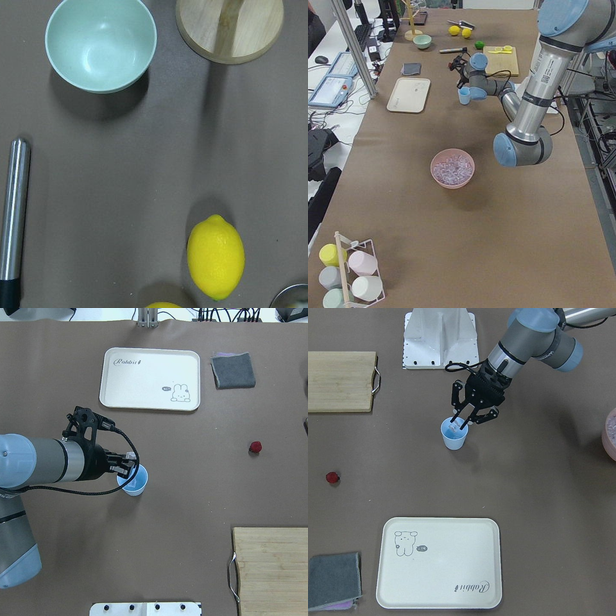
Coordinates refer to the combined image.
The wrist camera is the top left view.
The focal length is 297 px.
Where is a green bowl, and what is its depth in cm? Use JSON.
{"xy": [99, 45], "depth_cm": 40.6}
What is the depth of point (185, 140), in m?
0.394
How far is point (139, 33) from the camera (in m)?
0.386
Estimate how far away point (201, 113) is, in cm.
39.9
